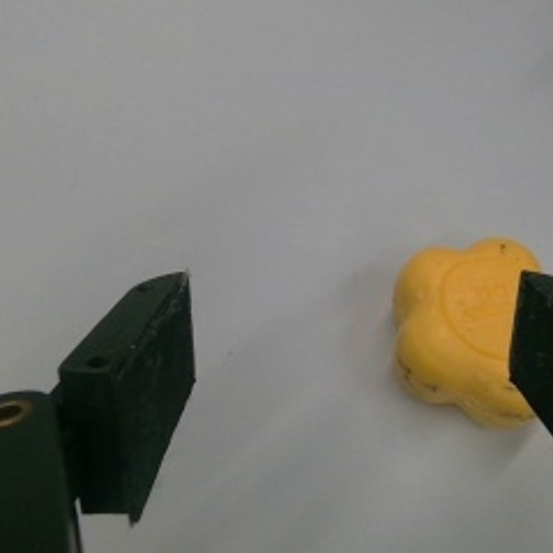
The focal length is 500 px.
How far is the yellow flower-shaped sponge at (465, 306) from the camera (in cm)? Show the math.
Real size ≈ 5.6 cm
Edges: (462, 410), (467, 246)
Size in the image = √((467 - 462)² + (410 - 246)²) = 164 px
Depth = focal length × real size / size in the image = 500 × 5.6 / 164 = 17.1 cm
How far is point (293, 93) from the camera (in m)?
0.264
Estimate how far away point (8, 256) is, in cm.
20.5
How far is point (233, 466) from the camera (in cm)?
16.5
